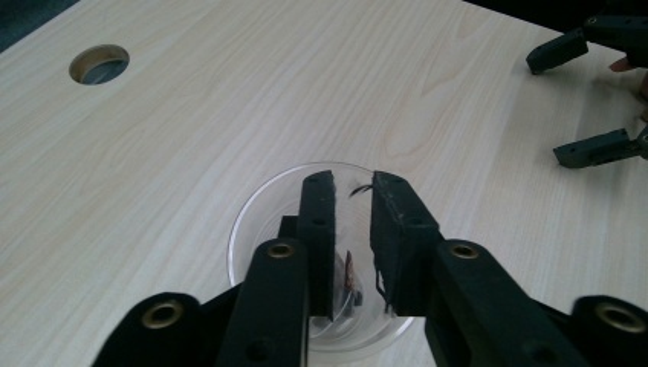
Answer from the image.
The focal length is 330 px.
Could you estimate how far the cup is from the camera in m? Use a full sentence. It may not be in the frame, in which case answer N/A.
The z-distance from the camera to the cup is 0.23 metres.
